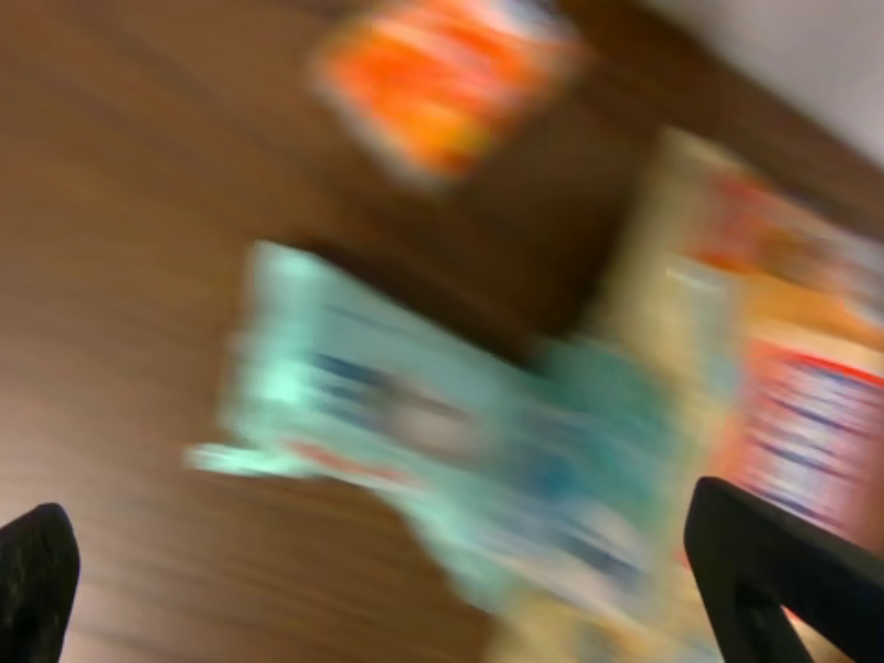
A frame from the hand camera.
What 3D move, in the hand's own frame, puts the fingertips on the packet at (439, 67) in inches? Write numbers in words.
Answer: Right: one inch, up: three inches, forward: six inches
